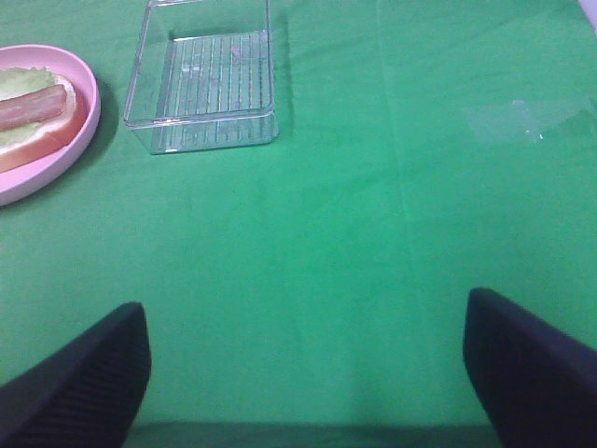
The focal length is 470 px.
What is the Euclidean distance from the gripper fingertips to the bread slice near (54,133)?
About 40.4 centimeters straight-line.
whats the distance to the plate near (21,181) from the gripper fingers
36.6 centimeters in a straight line.
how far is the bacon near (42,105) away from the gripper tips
I'd put it at 42.6 centimeters.
